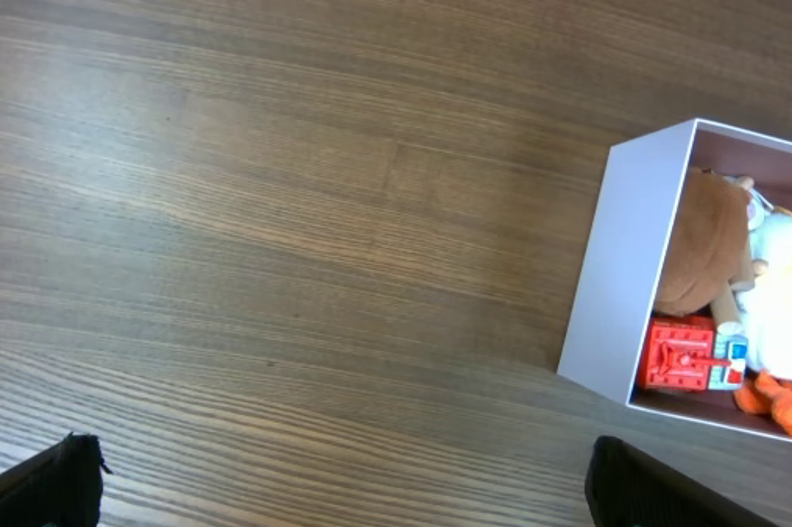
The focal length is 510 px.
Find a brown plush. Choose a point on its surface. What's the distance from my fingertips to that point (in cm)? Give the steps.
Where the fingertips would meet: at (343, 461), depth ≈ 9.5 cm
Brown plush: at (707, 248), depth ≈ 33.0 cm
Ahead = object depth − fingertip depth = 33.0 − 9.5 = 23.5 cm
Right of the fingertips ≈ 23.7 cm
Down from the fingertips ≈ -5.6 cm
Straight-line distance = √(ahead² + right² + down²) = √(23.5² + 23.7² + (-5.6)²) = 33.8 cm
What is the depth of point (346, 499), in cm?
40.9
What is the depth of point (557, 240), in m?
0.41
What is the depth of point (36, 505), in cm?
7.6
